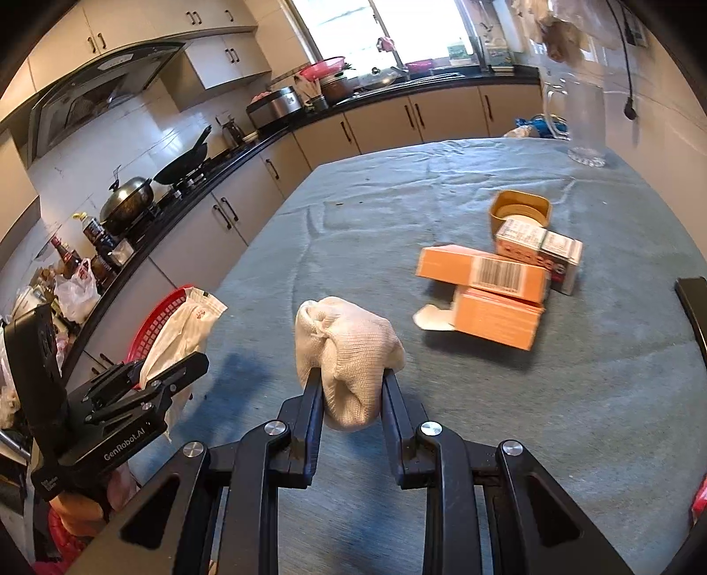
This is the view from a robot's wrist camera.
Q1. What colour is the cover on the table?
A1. Blue-grey

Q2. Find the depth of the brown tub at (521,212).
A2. 23.8 cm

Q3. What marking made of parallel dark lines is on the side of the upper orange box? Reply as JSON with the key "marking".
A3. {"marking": "barcode"}

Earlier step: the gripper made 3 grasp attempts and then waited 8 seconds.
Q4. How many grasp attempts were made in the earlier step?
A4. 3 attempts

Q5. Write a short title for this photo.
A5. Robot gripper at a kitchen table

